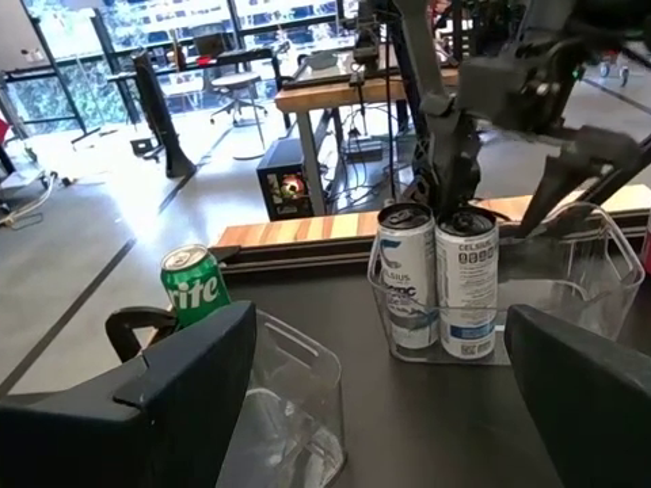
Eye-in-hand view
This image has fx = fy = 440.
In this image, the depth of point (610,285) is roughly 0.437 m.
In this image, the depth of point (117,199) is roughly 3.616 m.
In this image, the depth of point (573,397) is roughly 0.078 m.
